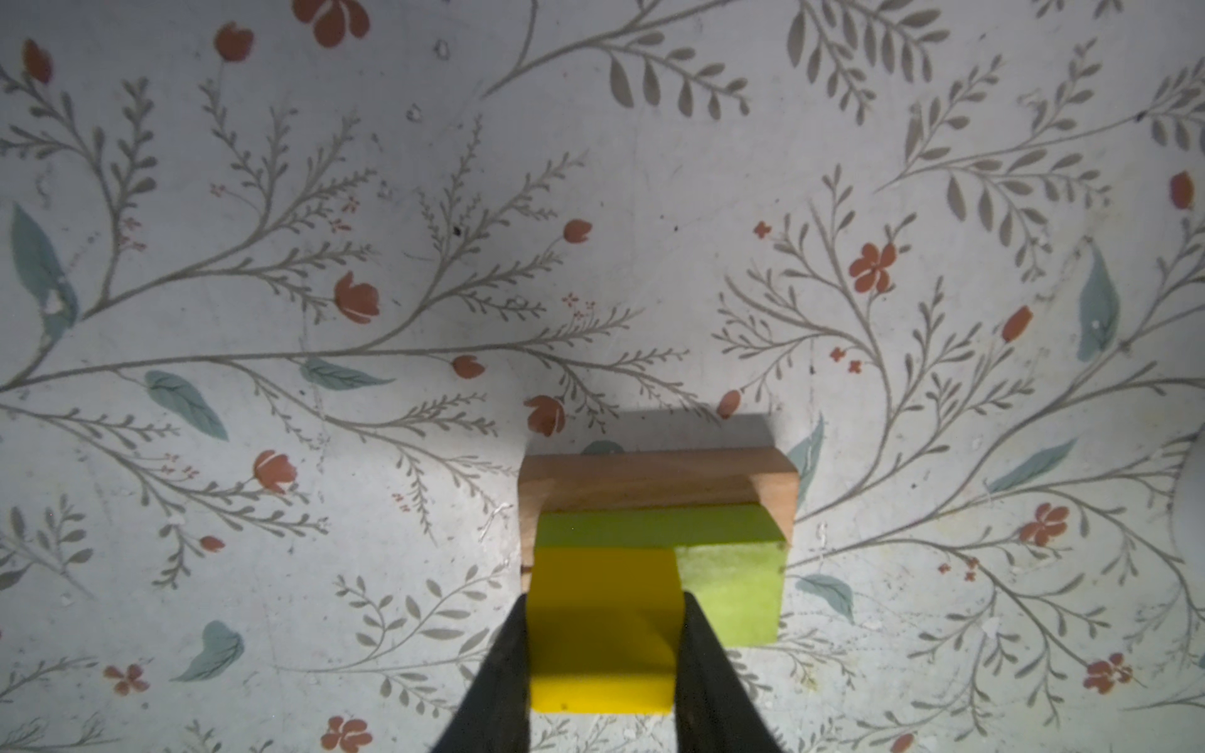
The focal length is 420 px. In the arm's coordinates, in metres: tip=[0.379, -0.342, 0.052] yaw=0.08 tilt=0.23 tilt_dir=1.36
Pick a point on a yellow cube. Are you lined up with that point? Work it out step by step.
Yellow cube: pixel (600, 652)
Where the gripper would land: (599, 622)
Error right in the image: about -0.001 m
Error up in the image: about 0.003 m
Image right, in the arm's axes = (cos(yaw), sin(yaw)) = (cos(0.08), sin(0.08)) = (0.997, 0.080)
Image up, in the arm's axes = (-sin(yaw), cos(yaw)) = (-0.080, 0.997)
Move = error right * image right + error up * image up = -0.001 * (0.997, 0.080) + 0.003 * (-0.080, 0.997) = (-0.001, 0.003) m
Target = tip + move = (0.379, -0.342) + (-0.001, 0.003) = (0.378, -0.339) m
Distance to move = sqrt((-0.001)^2 + 0.003^2) = 0.003 m
Lined up (within 0.02 m)? 0.003 < 0.02, so yes
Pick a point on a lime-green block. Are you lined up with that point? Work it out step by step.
Lime-green block: pixel (731, 587)
Where the gripper would land: (599, 622)
Error right in the image: about 0.032 m
Error up in the image: about 0.001 m
Image right, in the arm's axes = (cos(yaw), sin(yaw)) = (cos(0.08), sin(0.08)) = (0.997, 0.080)
Image up, in the arm's axes = (-sin(yaw), cos(yaw)) = (-0.080, 0.997)
Move = error right * image right + error up * image up = 0.032 * (0.997, 0.080) + 0.001 * (-0.080, 0.997) = (0.032, 0.004) m
Target = tip + move = (0.379, -0.342) + (0.032, 0.004) = (0.411, -0.338) m
Distance to move = sqrt(0.032^2 + 0.004^2) = 0.032 m
Lined up (within 0.02 m)? 0.032 >= 0.02, so no
